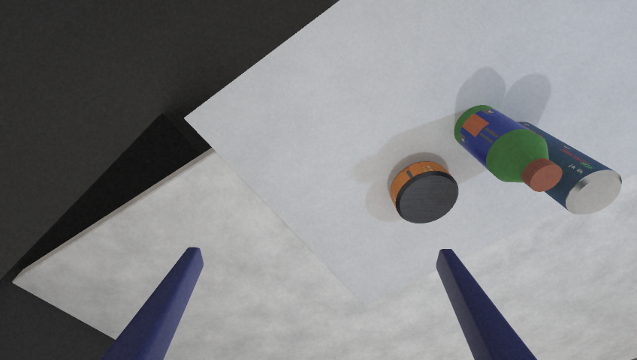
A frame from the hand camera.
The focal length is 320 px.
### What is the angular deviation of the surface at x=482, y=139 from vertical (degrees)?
0

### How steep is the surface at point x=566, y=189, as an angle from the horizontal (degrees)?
89

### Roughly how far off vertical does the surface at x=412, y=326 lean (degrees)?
90

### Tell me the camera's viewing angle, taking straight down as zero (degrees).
32

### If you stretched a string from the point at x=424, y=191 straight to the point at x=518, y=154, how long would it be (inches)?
4.8

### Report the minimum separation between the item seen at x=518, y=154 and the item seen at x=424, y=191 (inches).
1.4

